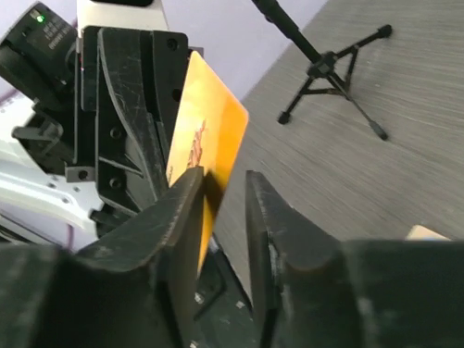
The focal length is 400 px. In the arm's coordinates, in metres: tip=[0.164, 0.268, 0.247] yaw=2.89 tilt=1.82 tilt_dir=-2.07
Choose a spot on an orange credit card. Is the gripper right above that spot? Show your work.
Orange credit card: pixel (211, 121)
Where the gripper would land: (220, 177)
Offset right in the picture ~ 0.011 m (measured in the arm's xy plane; from this camera angle, the point appears left of the landing spot)
Offset up in the picture ~ 0.008 m
Picture right, in the arm's axes = (cos(yaw), sin(yaw)) = (cos(2.89), sin(2.89)) = (-0.969, 0.249)
Picture up, in the arm's axes = (-sin(yaw), cos(yaw)) = (-0.249, -0.969)
Move = offset right * picture right + offset up * picture up = 0.011 * (-0.969, 0.249) + 0.008 * (-0.249, -0.969) = (-0.013, -0.005) m
Target = tip + move = (0.164, 0.268) + (-0.013, -0.005) = (0.151, 0.263) m
Length of the move = sqrt((-0.013)**2 + (-0.005)**2) = 0.014 m
Lined up (within 0.02 m)? 0.014 < 0.02, so yes
